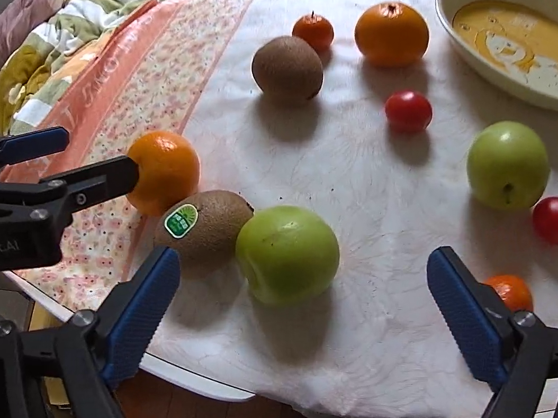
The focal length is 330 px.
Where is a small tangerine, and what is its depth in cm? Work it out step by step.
Location: (312, 32)
Endpoints: (298, 19), (332, 43)
Apparent size = sqrt((332 - 298)**2 + (43 - 19)**2) = 42 px
Physical size ~ 3.6 cm
Depth = focal length * physical size / apparent size = 330 * 3.6 / 42 = 28.3 cm
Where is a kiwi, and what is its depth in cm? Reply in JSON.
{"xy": [203, 225], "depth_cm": 16.9}
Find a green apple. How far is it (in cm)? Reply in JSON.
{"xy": [288, 254], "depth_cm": 14.3}
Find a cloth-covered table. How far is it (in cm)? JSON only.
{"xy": [354, 170], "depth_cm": 21.4}
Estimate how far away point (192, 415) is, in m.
0.506
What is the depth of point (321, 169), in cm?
21.9
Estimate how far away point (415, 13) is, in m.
0.230
